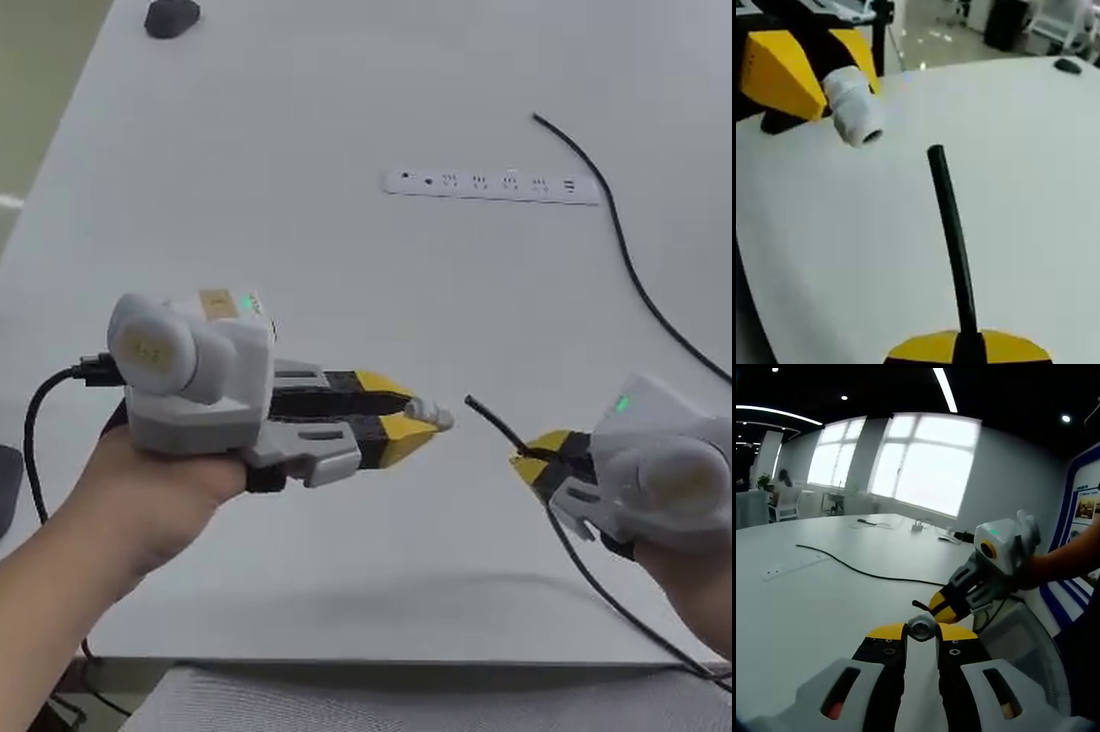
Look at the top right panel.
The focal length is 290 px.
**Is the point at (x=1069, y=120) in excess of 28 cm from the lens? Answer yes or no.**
Yes

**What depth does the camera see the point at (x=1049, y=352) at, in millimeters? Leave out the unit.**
216

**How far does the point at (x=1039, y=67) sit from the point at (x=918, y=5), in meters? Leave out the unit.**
4.465

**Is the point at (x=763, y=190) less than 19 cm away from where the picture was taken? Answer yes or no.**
No

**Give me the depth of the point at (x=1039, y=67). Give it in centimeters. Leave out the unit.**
79.1

